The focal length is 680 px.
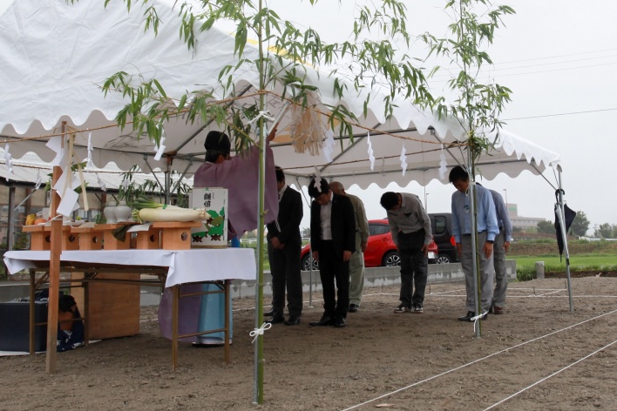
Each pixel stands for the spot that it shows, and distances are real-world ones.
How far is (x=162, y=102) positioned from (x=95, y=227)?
168 cm

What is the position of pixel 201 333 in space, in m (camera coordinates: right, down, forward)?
(-0.74, 0.90, 5.06)

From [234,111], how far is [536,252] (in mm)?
28753

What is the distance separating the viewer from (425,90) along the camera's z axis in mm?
4515

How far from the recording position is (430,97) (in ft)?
15.1

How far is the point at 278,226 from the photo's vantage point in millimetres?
7076

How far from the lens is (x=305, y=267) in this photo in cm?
1514

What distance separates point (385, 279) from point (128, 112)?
10334 millimetres

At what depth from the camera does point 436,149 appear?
706cm

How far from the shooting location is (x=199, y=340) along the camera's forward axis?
604 cm

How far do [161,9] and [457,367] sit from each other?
3207mm

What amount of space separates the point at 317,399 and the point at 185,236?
147 cm

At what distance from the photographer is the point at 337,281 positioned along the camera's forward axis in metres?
7.00

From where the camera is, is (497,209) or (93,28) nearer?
(93,28)

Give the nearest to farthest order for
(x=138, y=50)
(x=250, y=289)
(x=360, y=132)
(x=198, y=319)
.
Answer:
(x=138, y=50), (x=198, y=319), (x=360, y=132), (x=250, y=289)

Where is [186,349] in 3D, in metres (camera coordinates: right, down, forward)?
(-0.99, 1.18, 5.90)

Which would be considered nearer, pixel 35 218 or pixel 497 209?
pixel 35 218

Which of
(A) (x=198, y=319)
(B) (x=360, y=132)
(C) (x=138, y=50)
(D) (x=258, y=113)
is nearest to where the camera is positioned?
(D) (x=258, y=113)

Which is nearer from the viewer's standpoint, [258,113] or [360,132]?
[258,113]

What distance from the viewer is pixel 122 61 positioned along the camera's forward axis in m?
4.79

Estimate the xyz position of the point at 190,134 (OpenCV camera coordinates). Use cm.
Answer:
(-123, -75, 735)

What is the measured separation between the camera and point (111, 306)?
670 cm

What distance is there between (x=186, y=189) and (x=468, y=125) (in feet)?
12.9
